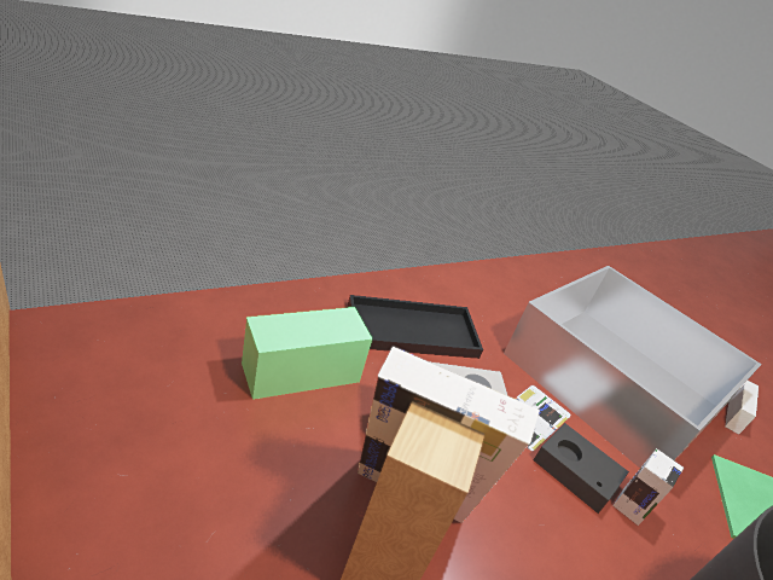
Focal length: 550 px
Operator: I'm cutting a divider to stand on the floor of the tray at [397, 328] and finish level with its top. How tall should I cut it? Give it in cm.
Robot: Around 1.1 cm
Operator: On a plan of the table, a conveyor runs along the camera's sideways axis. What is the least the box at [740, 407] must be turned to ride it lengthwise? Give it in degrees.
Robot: Around 56°
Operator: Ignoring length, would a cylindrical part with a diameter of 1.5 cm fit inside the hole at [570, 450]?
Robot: Yes
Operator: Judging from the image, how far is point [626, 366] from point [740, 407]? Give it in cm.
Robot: Around 13.2 cm
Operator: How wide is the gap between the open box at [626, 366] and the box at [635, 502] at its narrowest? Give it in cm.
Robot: Around 3.8 cm
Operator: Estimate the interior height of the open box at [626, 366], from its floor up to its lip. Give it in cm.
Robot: Around 7.9 cm
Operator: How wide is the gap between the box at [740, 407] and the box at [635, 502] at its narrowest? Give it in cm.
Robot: Around 20.2 cm
